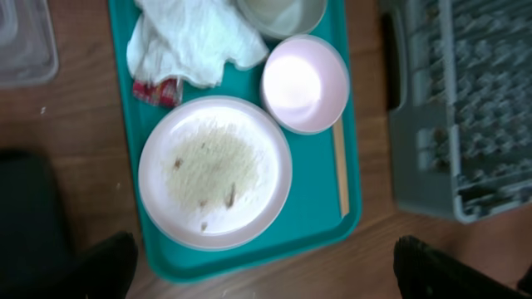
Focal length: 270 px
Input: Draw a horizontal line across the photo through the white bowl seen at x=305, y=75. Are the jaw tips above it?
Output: no
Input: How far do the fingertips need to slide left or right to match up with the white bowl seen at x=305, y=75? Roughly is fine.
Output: 5 centimetres to the right
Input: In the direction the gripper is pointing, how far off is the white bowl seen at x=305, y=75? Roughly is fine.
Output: 31 centimetres
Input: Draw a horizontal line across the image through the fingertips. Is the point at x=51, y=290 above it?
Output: no
